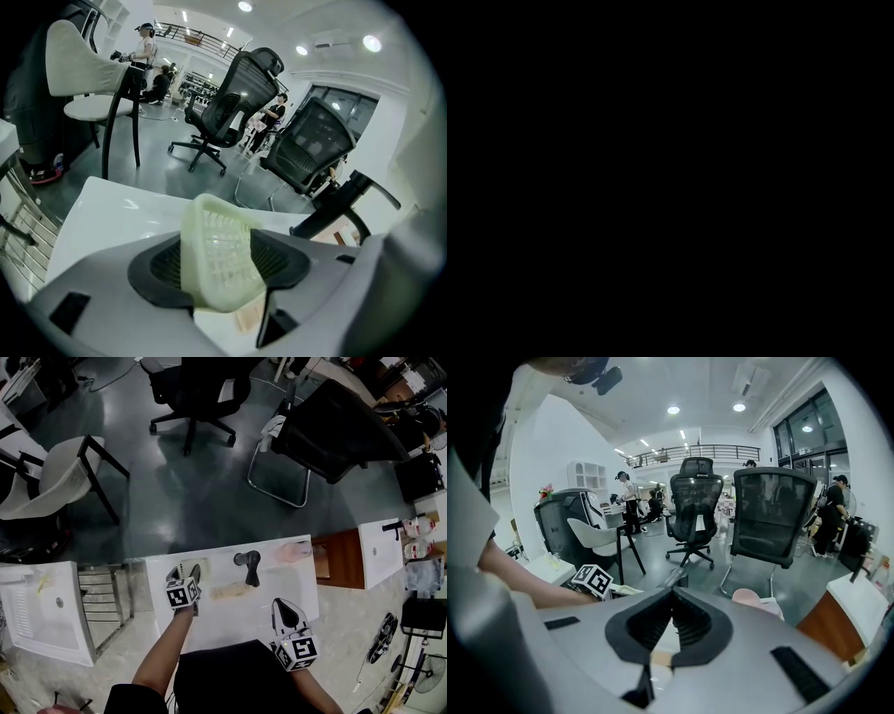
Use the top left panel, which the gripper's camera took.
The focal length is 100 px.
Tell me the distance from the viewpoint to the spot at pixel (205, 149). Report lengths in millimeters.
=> Around 1100 millimeters
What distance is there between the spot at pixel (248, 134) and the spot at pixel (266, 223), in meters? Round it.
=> Around 2.17 meters
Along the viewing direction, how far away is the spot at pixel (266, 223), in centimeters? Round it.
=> Around 17 centimeters
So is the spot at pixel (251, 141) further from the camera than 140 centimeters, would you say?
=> Yes
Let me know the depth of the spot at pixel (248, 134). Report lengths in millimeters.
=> Around 2042 millimeters
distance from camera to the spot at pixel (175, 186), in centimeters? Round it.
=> Around 75 centimeters
